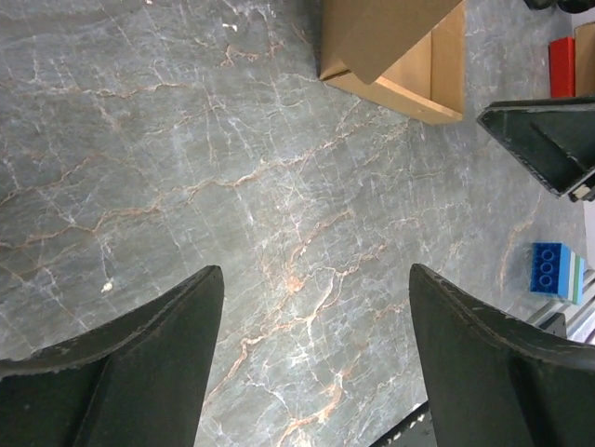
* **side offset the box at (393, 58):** Right 4cm.
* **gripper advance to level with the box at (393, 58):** 13cm.
